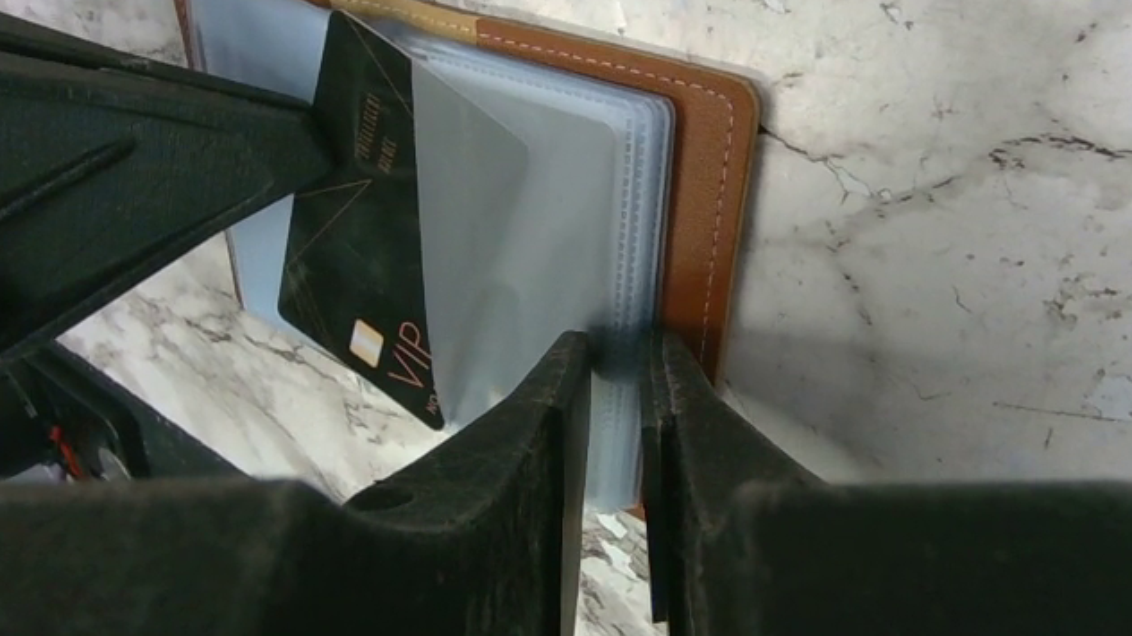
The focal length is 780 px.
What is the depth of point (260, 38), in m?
0.170
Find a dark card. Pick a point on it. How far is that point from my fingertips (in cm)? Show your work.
Where the fingertips would meet: at (618, 347), depth ≈ 14.9 cm
Dark card: at (350, 291), depth ≈ 17.8 cm
Forward = object depth − fingertip depth = 17.8 − 14.9 = 2.9 cm
Right of the fingertips ≈ -6.3 cm
Down from the fingertips ≈ -0.9 cm
Straight-line distance = √(forward² + right² + down²) = √(2.9² + (-6.3)² + (-0.9)²) = 7.0 cm
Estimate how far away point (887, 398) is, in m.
0.132
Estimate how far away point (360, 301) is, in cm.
17.7
